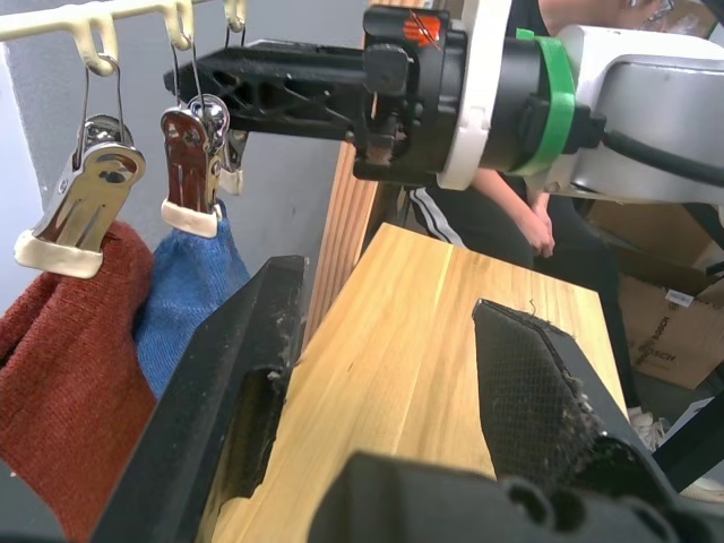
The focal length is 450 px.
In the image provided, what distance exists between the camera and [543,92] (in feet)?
0.462

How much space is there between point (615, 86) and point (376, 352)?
258 mm

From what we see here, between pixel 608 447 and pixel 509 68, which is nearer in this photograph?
pixel 608 447

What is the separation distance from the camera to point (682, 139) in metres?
0.139

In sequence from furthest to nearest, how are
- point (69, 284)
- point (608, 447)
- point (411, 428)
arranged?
point (411, 428) > point (69, 284) > point (608, 447)

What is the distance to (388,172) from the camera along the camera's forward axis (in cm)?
16.0

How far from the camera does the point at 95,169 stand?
0.351 feet

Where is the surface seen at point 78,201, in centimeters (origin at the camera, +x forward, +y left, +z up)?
(10.9, 7.0, 1.7)

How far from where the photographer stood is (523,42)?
14.4 cm

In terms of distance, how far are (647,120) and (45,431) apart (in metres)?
0.203

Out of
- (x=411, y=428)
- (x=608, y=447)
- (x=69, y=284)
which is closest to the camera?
(x=608, y=447)

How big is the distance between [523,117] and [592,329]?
12.80 inches

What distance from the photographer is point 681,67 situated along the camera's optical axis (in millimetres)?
133

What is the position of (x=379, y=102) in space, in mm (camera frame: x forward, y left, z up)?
(139, -6, 52)

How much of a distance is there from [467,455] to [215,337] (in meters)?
0.259

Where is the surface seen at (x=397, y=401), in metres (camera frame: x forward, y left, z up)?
(0.319, -0.026, -0.094)

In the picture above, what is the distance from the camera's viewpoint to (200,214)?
0.136 meters

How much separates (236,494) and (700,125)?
0.537 feet

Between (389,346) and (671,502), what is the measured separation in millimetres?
306

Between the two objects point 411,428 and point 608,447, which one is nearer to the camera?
point 608,447

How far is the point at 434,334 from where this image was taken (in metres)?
0.376

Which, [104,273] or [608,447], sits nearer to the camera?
[608,447]

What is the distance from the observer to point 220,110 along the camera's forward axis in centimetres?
12.9
